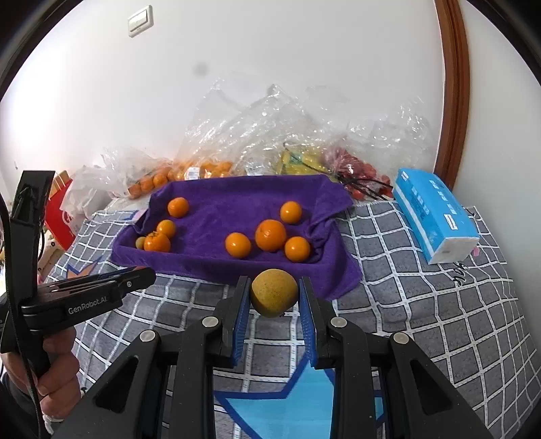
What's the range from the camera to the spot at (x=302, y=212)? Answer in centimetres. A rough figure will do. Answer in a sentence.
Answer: The range from the camera to the spot at (x=302, y=212) is 31 centimetres.
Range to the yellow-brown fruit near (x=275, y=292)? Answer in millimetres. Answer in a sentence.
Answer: Relative to the camera, the yellow-brown fruit near (x=275, y=292) sits at a depth of 105 millimetres.
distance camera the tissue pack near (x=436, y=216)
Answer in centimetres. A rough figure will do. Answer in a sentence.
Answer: The depth of the tissue pack near (x=436, y=216) is 21 centimetres.
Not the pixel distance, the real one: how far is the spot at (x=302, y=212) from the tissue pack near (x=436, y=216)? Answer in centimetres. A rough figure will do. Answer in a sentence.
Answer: The tissue pack near (x=436, y=216) lies at a distance from the spot at (x=302, y=212) of about 19 centimetres.
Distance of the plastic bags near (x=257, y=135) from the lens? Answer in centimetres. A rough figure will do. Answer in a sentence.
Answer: The z-distance from the camera to the plastic bags near (x=257, y=135) is 40 centimetres.
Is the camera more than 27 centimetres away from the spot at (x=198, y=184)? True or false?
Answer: true
